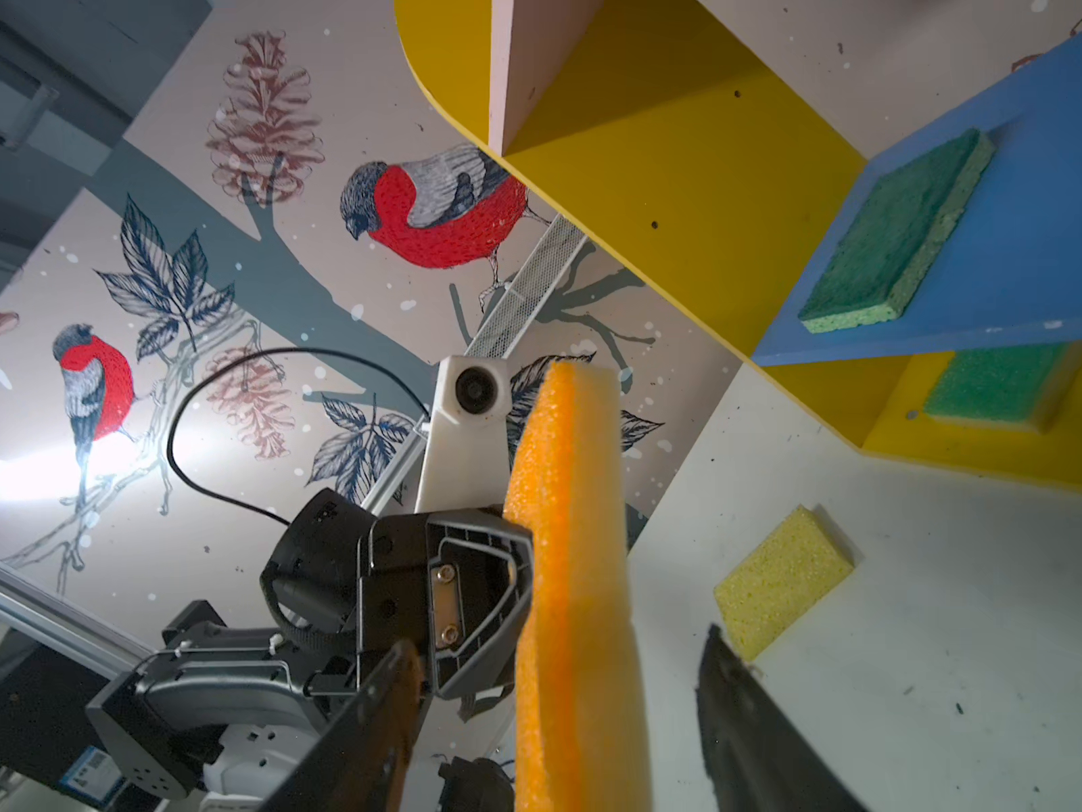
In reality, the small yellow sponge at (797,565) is 69mm wide.
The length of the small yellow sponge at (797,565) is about 120mm.
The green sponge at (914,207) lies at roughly 269mm from the camera.
